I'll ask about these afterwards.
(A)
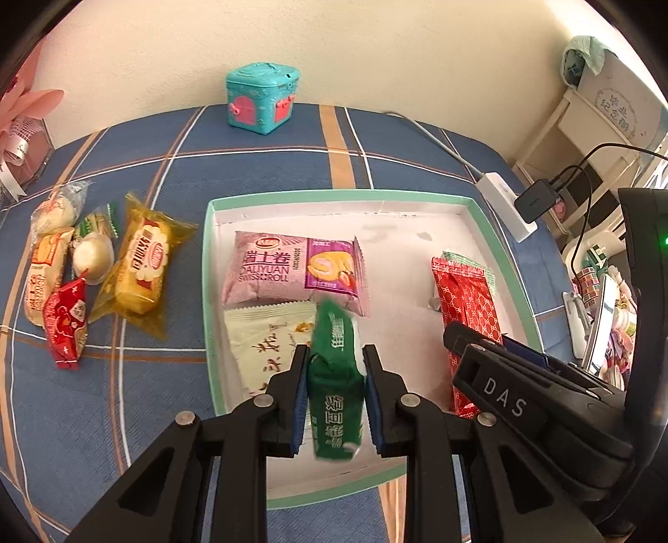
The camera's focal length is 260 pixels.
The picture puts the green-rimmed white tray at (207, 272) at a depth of 169mm.
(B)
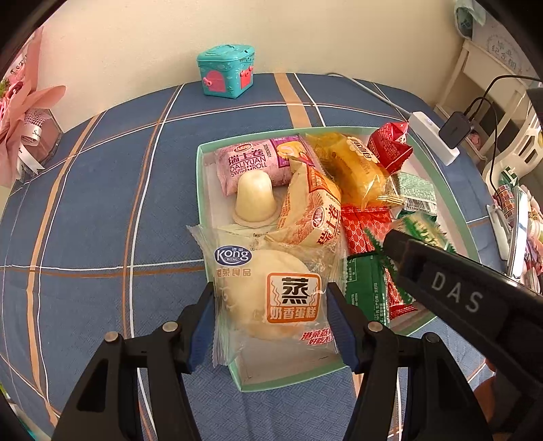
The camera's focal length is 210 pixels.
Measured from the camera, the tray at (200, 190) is 184mm away.
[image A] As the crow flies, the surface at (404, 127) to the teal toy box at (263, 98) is 254mm.
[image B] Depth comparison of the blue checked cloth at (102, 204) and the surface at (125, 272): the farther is the blue checked cloth at (102, 204).
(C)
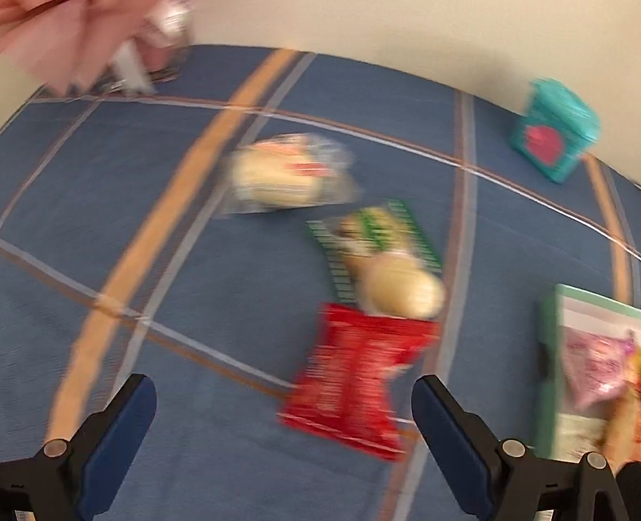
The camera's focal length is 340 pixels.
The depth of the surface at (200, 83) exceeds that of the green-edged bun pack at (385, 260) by 133mm.
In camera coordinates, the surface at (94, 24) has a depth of 209mm.
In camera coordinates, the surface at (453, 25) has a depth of 304mm.
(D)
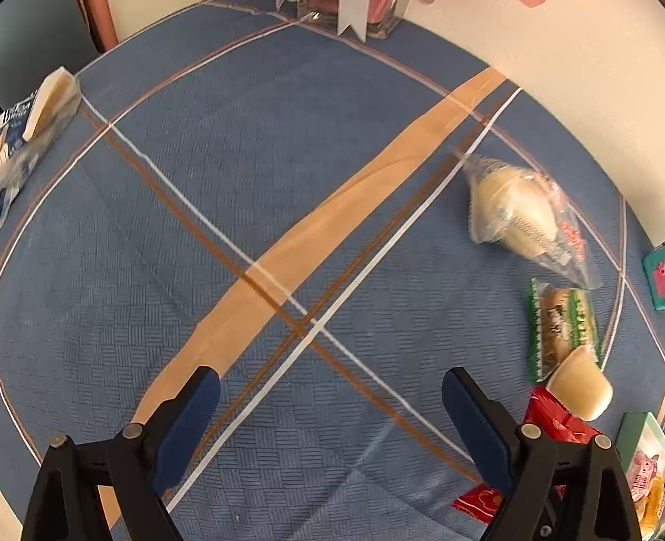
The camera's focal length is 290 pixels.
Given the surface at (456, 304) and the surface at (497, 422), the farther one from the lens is the surface at (456, 304).
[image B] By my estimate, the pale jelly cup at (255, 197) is 171mm from the camera.
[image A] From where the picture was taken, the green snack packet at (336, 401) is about 87mm away.
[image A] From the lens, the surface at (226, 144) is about 267mm away.
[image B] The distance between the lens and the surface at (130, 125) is 270mm.
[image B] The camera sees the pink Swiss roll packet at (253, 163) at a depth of 185mm.
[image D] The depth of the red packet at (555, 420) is 111mm.
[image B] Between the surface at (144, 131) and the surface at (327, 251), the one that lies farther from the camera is the surface at (144, 131).
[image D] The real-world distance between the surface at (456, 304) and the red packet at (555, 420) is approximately 93mm.
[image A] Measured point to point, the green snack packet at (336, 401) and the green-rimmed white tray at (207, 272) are 134mm apart.
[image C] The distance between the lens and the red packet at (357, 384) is 157mm.
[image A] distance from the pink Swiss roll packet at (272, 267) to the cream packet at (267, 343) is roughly 50mm
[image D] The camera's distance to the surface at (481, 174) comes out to 150mm.
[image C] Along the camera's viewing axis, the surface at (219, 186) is 266mm out.
